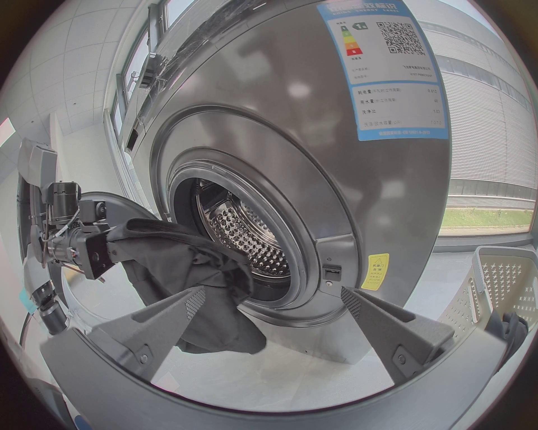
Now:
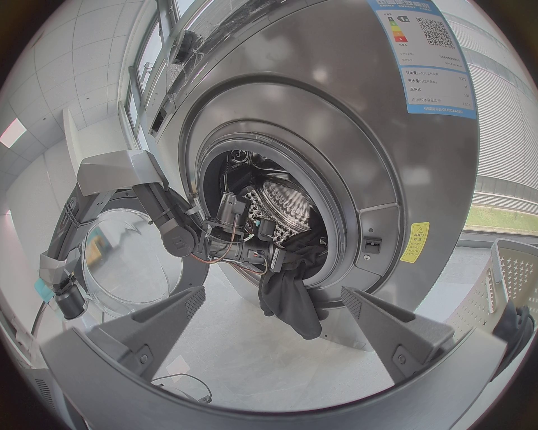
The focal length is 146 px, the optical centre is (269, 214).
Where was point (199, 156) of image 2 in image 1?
[168, 178]
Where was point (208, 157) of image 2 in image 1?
[175, 181]
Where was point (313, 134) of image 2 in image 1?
[264, 165]
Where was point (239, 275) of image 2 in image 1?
hidden
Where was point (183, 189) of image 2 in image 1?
[157, 208]
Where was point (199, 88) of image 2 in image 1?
[164, 114]
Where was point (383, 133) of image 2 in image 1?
[333, 164]
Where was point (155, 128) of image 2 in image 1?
[129, 147]
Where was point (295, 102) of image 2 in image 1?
[245, 133]
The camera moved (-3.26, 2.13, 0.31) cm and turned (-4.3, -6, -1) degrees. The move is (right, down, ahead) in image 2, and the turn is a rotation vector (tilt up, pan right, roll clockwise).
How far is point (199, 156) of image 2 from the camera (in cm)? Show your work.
Match in image 1: (168, 178)
Lens distortion: too large to triangulate
Depth: about 25.2 cm
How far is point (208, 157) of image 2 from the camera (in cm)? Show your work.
Match in image 1: (175, 181)
Lens distortion: too large to triangulate
Depth: about 23.1 cm
